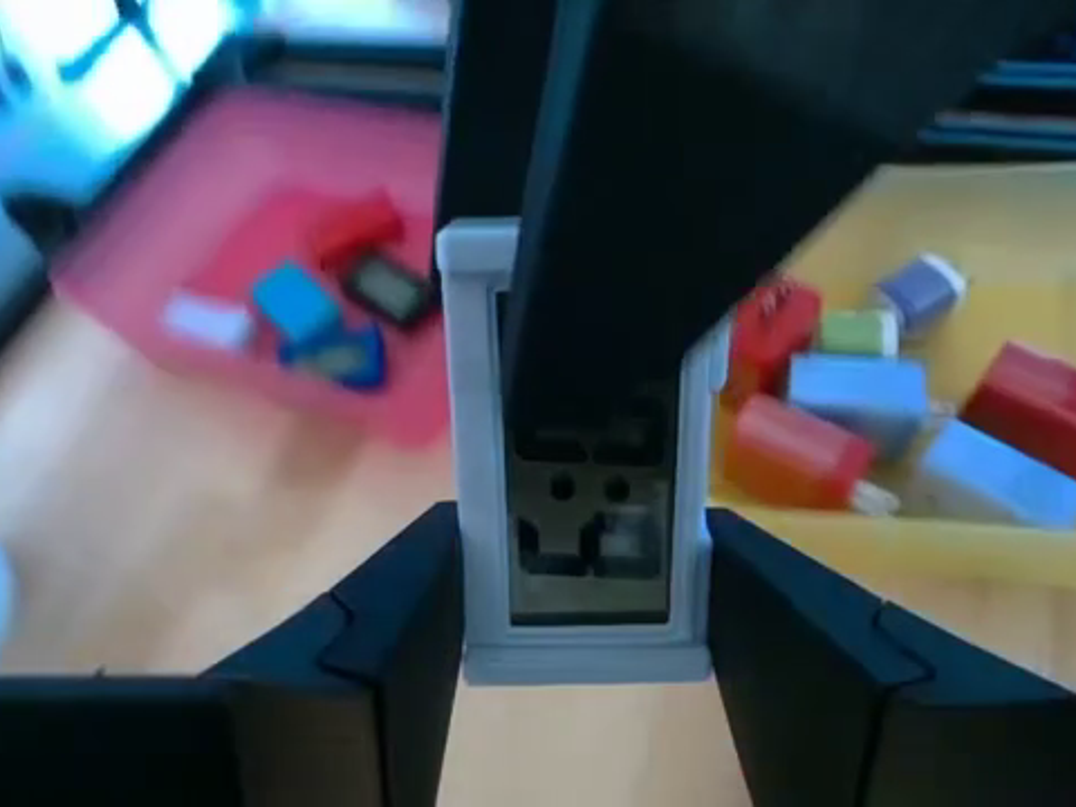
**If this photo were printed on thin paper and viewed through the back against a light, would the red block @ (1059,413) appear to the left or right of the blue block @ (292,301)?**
left

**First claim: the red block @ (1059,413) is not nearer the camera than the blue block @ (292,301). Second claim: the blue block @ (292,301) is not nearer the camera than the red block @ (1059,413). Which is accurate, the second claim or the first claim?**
the second claim

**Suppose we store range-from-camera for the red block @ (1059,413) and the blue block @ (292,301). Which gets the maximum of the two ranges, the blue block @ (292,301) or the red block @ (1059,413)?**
the blue block

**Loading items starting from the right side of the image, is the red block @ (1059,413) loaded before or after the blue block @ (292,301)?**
before

